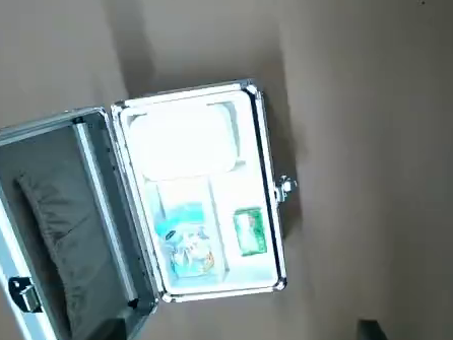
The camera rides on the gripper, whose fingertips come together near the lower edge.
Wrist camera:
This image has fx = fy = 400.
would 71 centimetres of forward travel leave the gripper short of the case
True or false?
False
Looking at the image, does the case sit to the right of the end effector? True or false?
False
